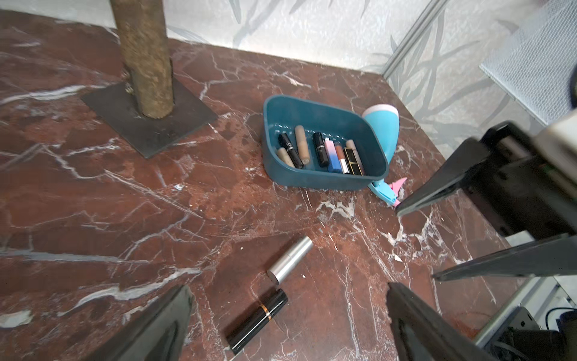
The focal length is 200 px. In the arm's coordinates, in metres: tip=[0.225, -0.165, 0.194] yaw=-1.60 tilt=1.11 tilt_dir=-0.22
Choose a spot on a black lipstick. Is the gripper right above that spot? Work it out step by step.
Black lipstick: at (257, 320)
Where the gripper would land: (231, 314)
Offset right in the picture ≈ 0.028 m
Offset up in the picture ≈ -0.006 m
Picture right, in the arm's axes = (cos(yaw), sin(yaw)) = (cos(-1.60), sin(-1.60)) = (-0.029, -1.000)
Picture up, in the arm's axes = (-sin(yaw), cos(yaw)) = (1.000, -0.029)
Move = offset right × picture right + offset up × picture up = 0.028 × (-0.029, -1.000) + (-0.006) × (1.000, -0.029) = (-0.007, -0.028) m
Target = tip + move = (0.225, -0.165) + (-0.007, -0.028) = (0.218, -0.193) m
Distance to move = √((-0.007)² + (-0.028)²) = 0.029 m
Lined up (within 0.02 m)? 0.029 ≥ 0.02, so no
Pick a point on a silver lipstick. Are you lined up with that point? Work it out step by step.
Silver lipstick: at (290, 259)
Where the gripper would land: (231, 314)
Offset right in the picture ≈ 0.067 m
Offset up in the picture ≈ 0.060 m
Picture right, in the arm's axes = (cos(yaw), sin(yaw)) = (cos(-1.60), sin(-1.60)) = (-0.029, -1.000)
Picture up, in the arm's axes = (-sin(yaw), cos(yaw)) = (1.000, -0.029)
Move = offset right × picture right + offset up × picture up = 0.067 × (-0.029, -1.000) + 0.060 × (1.000, -0.029) = (0.058, -0.069) m
Target = tip + move = (0.225, -0.165) + (0.058, -0.069) = (0.283, -0.234) m
Distance to move = √(0.058² + (-0.069)²) = 0.090 m
Lined up (within 0.02 m)? 0.090 ≥ 0.02, so no
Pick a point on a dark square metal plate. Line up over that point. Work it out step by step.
Dark square metal plate: at (187, 125)
Where the gripper would land: (231, 314)
Offset right in the picture ≈ -0.116 m
Offset up in the picture ≈ 0.256 m
Picture right, in the arm's axes = (cos(yaw), sin(yaw)) = (cos(-1.60), sin(-1.60)) = (-0.029, -1.000)
Picture up, in the arm's axes = (-sin(yaw), cos(yaw)) = (1.000, -0.029)
Move = offset right × picture right + offset up × picture up = -0.116 × (-0.029, -1.000) + 0.256 × (1.000, -0.029) = (0.259, 0.109) m
Target = tip + move = (0.225, -0.165) + (0.259, 0.109) = (0.484, -0.056) m
Distance to move = √(0.259² + 0.109²) = 0.281 m
Already lined up (within 0.02 m)? 0.281 ≥ 0.02, so no
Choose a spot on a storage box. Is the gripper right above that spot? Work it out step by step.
Storage box: at (312, 183)
Where the gripper would land: (231, 314)
Offset right in the picture ≈ 0.103 m
Offset up in the picture ≈ 0.179 m
Picture right, in the arm's axes = (cos(yaw), sin(yaw)) = (cos(-1.60), sin(-1.60)) = (-0.029, -1.000)
Picture up, in the arm's axes = (-sin(yaw), cos(yaw)) = (1.000, -0.029)
Move = offset right × picture right + offset up × picture up = 0.103 × (-0.029, -1.000) + 0.179 × (1.000, -0.029) = (0.176, -0.108) m
Target = tip + move = (0.225, -0.165) + (0.176, -0.108) = (0.401, -0.273) m
Distance to move = √(0.176² + (-0.108)²) = 0.206 m
Lined up (within 0.02 m)? 0.206 ≥ 0.02, so no
